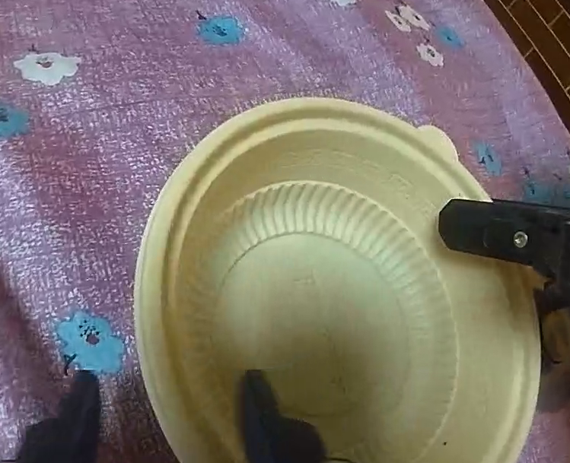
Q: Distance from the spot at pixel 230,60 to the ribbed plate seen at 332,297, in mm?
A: about 119mm
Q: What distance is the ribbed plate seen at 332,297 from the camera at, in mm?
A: about 182mm
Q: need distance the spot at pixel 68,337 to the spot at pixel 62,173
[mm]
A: about 60mm
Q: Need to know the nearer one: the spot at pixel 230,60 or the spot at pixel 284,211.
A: the spot at pixel 284,211
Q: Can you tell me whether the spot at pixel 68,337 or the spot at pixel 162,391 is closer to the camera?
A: the spot at pixel 162,391
